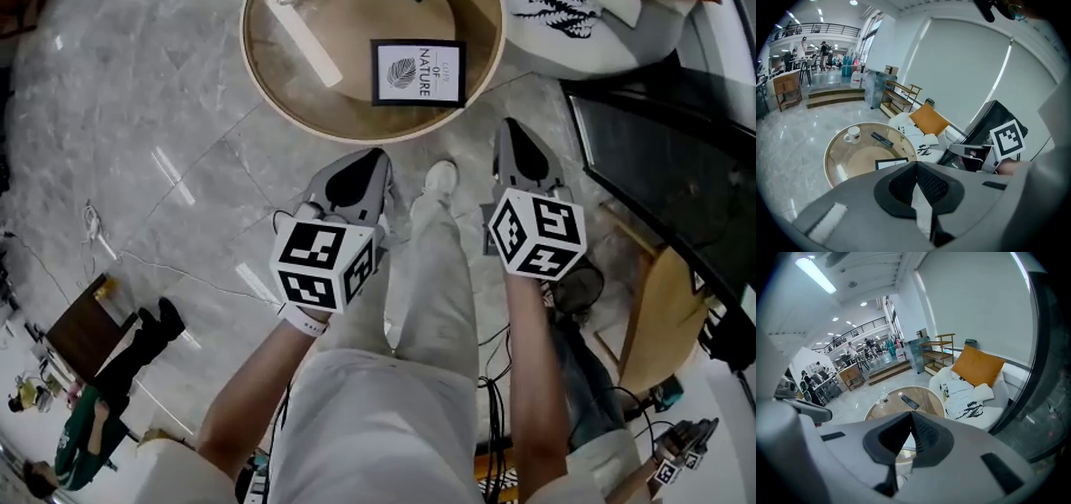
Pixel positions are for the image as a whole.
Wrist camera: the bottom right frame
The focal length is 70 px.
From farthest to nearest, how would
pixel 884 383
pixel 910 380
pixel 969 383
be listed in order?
pixel 884 383
pixel 910 380
pixel 969 383

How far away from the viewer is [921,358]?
169.6 cm

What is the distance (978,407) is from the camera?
1.570ft

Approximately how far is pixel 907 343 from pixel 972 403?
1.55m

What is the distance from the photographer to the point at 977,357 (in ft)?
2.15

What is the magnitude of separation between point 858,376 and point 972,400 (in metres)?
2.95

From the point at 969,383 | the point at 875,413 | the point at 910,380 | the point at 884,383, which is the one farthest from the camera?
the point at 884,383

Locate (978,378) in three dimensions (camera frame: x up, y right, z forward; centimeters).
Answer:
(-2.2, 67.0, 61.9)

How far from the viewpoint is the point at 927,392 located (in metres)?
0.60

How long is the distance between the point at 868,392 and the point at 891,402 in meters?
1.55

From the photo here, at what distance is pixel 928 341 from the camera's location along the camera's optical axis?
1588mm

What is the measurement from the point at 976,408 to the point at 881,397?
31.02 inches

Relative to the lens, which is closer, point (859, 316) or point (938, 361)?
point (938, 361)

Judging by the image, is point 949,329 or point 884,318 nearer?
point 949,329

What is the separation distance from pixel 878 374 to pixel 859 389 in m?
0.79

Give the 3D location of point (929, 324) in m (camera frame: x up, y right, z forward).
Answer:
(1.171, 0.388, 1.470)

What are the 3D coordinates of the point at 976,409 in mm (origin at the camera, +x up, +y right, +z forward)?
(-276, 526, 476)

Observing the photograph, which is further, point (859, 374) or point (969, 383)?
point (859, 374)

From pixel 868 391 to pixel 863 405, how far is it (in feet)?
1.76

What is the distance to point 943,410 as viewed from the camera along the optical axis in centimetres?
40.3

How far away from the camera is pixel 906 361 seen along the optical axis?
251.3 cm

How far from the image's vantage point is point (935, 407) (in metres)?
0.50

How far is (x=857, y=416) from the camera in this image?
1114 millimetres
